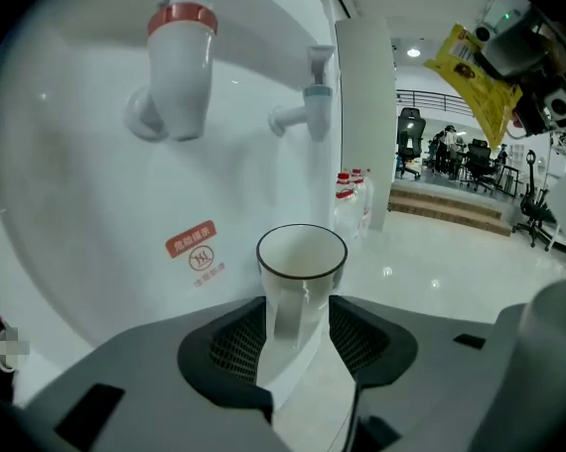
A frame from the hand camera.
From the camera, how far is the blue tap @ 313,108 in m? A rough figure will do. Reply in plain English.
The estimated depth of the blue tap @ 313,108 from the camera is 0.11 metres.

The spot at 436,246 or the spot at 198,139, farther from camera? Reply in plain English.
In this photo, of the spot at 436,246 and the spot at 198,139, the more distant one is the spot at 436,246.

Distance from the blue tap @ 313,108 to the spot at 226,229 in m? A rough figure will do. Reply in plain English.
The distance separating the spot at 226,229 and the blue tap @ 313,108 is roughly 0.12 metres.

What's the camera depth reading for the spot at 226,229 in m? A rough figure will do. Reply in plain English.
The camera sees the spot at 226,229 at a depth of 0.12 metres.

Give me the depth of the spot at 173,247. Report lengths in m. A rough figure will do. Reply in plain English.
The spot at 173,247 is at a depth of 0.09 metres.

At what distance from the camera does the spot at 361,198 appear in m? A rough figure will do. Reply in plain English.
The spot at 361,198 has a depth from the camera of 0.88 metres.

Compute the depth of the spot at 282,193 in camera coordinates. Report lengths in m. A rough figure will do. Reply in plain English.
Measured from the camera, the spot at 282,193 is 0.17 metres away.

